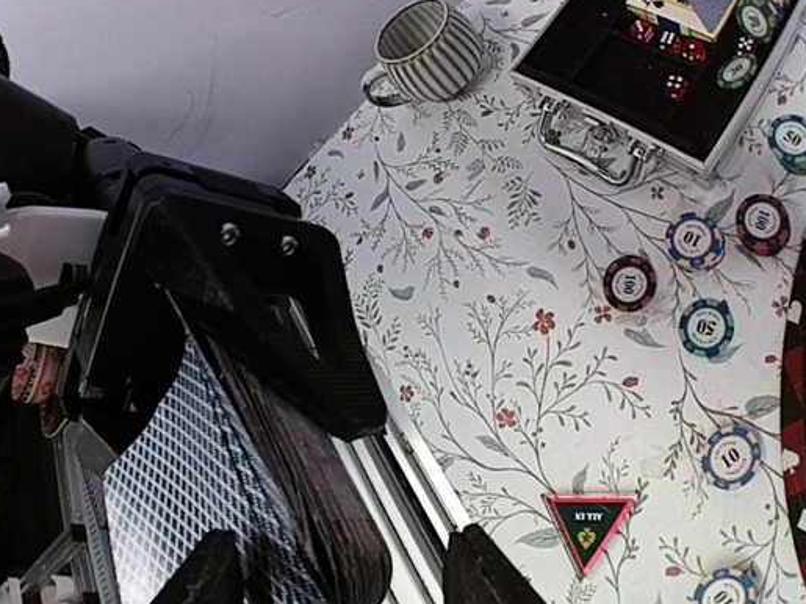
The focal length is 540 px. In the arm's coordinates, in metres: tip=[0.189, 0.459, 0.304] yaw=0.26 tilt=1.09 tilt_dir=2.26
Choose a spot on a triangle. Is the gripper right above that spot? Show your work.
Triangle: pixel (589, 520)
Where the gripper would land: (343, 552)
Gap right in the image: about -0.021 m (measured in the arm's xy plane; from this camera angle, the point appears right of the landing spot)
Gap up in the image: about 0.002 m
Image right, in the arm's axes = (cos(yaw), sin(yaw)) = (cos(0.26), sin(0.26)) = (0.966, 0.257)
Image up, in the arm's axes = (-sin(yaw), cos(yaw)) = (-0.257, 0.966)
Move = gap right * image right + gap up * image up = -0.021 * (0.966, 0.257) + 0.002 * (-0.257, 0.966) = (-0.021, -0.003) m
Goal = tip + move = (0.189, 0.459) + (-0.021, -0.003) = (0.168, 0.456) m
Length of the move = sqrt((-0.021)^2 + (-0.003)^2) = 0.021 m
Lined up (within 0.02 m)? 0.021 >= 0.02, so no
